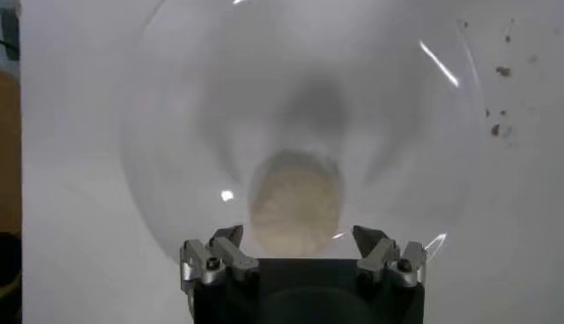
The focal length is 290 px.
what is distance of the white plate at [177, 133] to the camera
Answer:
10.2 inches
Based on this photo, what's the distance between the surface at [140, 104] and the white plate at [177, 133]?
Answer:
1.5 inches
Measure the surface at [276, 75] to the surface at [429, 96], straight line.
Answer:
5.6 inches
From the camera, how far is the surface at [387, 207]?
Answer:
11.0 inches
